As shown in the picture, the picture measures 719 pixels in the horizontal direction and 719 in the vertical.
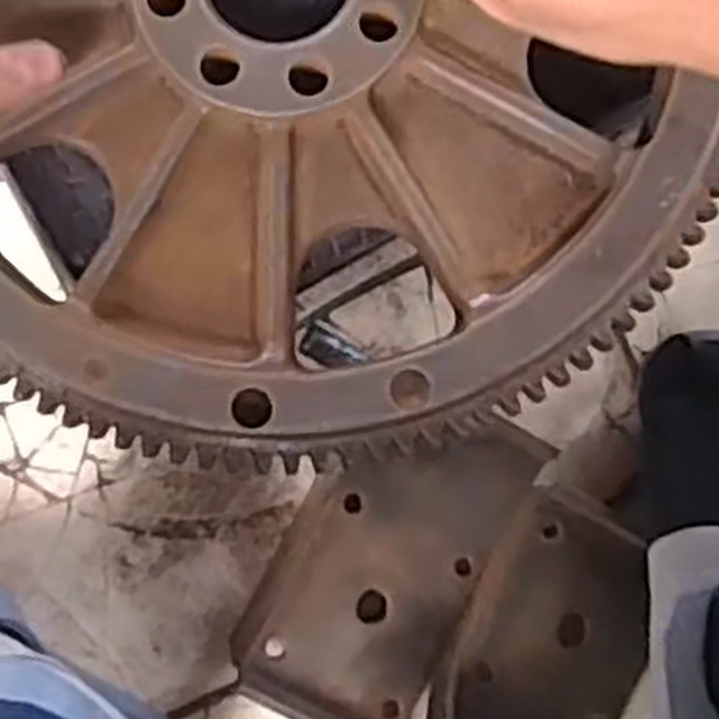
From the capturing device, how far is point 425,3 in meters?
0.356

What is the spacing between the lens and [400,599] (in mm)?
666

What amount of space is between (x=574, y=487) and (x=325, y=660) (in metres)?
0.173

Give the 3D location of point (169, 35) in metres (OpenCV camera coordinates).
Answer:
(-0.063, -0.106, 0.350)

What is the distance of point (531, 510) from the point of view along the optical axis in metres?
0.666

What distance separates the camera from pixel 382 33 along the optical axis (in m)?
0.357

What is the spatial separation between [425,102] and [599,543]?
386 mm

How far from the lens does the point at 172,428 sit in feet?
1.151

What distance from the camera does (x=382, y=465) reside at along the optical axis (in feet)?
2.164

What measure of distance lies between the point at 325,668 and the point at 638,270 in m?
0.373

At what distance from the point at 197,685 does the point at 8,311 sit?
37.3 cm

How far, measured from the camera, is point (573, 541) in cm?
67.3

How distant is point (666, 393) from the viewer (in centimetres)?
66.1

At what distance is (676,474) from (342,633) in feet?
0.691

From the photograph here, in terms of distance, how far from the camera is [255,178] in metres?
0.363

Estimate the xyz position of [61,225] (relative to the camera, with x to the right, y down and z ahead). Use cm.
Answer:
(-10.2, -4.6, 37.3)

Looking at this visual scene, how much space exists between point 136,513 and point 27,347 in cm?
32.6

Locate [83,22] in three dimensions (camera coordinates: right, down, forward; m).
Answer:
(-0.094, -0.115, 0.363)
